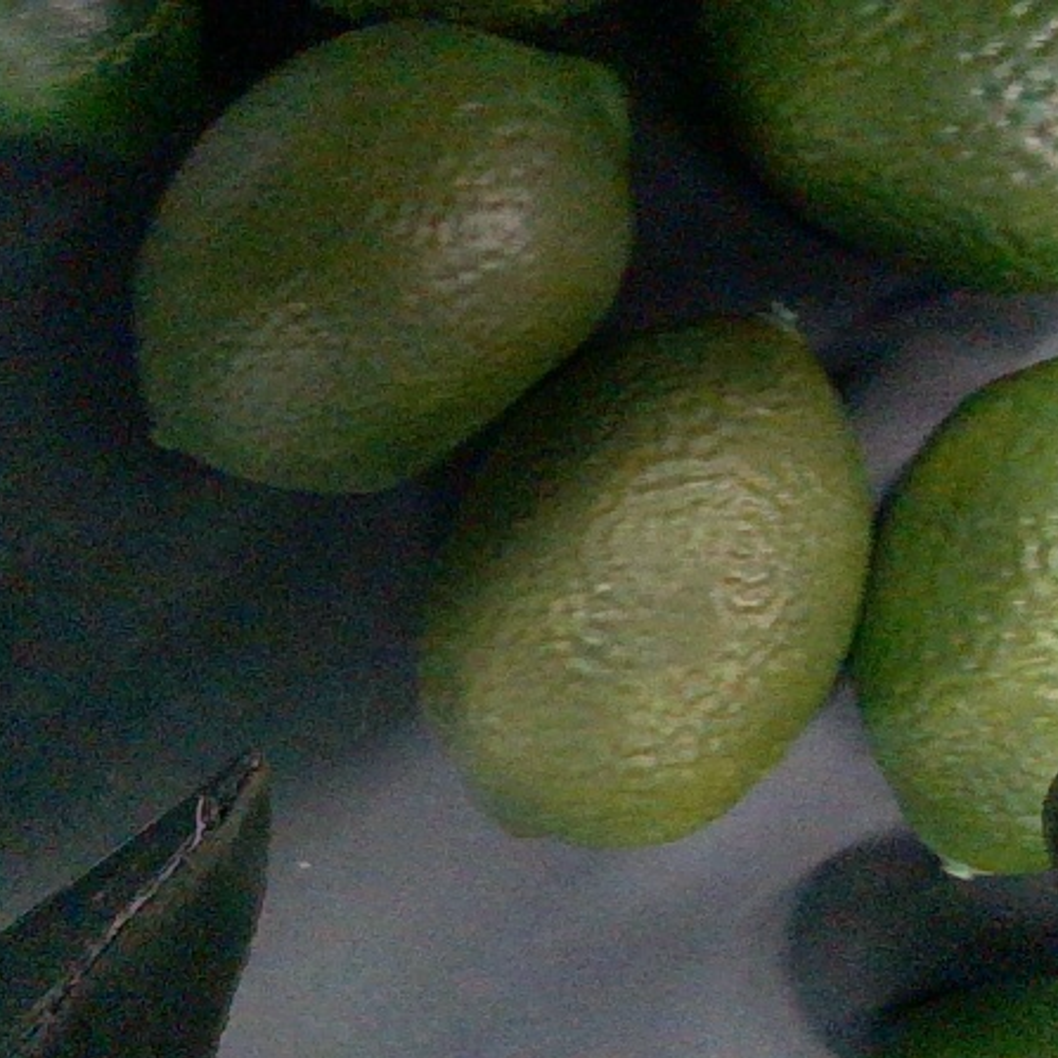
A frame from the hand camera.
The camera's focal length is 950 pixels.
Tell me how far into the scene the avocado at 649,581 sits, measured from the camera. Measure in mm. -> 133mm
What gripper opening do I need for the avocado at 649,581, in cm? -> 6.5cm
